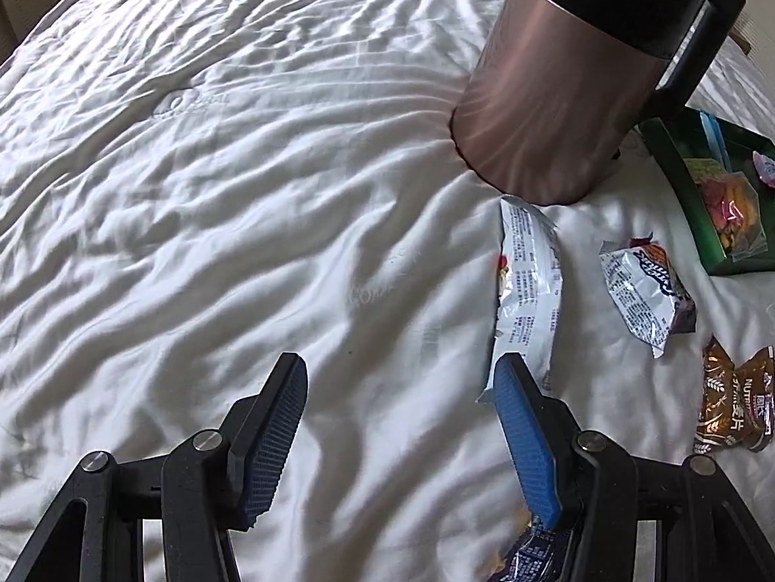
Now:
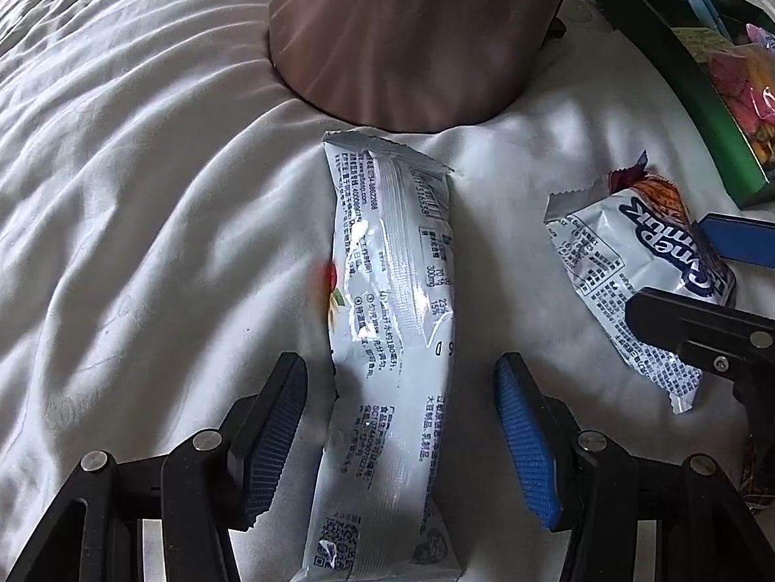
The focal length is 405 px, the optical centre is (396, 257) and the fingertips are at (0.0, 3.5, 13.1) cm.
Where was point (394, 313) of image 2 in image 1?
[534, 280]
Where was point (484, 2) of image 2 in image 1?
[586, 137]
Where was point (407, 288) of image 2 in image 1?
[542, 268]
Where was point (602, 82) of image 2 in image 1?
[636, 190]
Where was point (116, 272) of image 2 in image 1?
[392, 234]
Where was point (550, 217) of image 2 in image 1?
[602, 252]
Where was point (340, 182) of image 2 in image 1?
[512, 219]
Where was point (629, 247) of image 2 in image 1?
[636, 270]
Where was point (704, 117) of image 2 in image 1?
[694, 217]
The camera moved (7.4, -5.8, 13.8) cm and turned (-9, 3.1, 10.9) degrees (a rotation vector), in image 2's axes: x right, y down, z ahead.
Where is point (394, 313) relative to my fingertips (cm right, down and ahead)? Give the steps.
Same point in image 1: (534, 280)
Lens distortion: small
With the camera's turn undone = (534, 280) rotated by (9, -3.1, -10.9) degrees = (507, 192)
Disparity in y = 192 − 313 = -121 px
Pixels from centre = 192 − 257 = -65 px
Depth = (focal length × move down − pixels from centre × move ahead) ÷ disparity = (405 × (-5.8) − (-65) × 13.8) ÷ (-121) = (-2349 − (-897)) ÷ (-121) = -1452 ÷ (-121) = 12.0 cm
Right of the camera = (x − centre x) × depth ÷ focal length = (394 − 396) × 12.0 ÷ 405 = -0.1 cm
Down from the camera = (y − centre y) × depth ÷ focal length = (313 − 257) × 12.0 ÷ 405 = 1.7 cm
Offset = (right, down, depth) − fingertips = (-0.1, 1.7, 12.0) − (0.0, 3.5, 13.1) = (-0.1, -1.8, -1.1) cm
Would the fingertips close on that exact spot? no
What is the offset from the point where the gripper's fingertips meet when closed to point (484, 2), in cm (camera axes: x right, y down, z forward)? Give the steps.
Same point in image 1: (586, 137)
Lens distortion: too large to triangulate
Depth ≈ 12.8 cm
Right of the camera ≈ 3.3 cm
Down from the camera ≈ -9.6 cm
Offset = (right, down, depth) − fingertips = (3.3, -9.6, 12.8) − (0.0, 3.5, 13.1) = (3.3, -13.1, -0.3) cm
Would the fingertips close on that exact spot? no
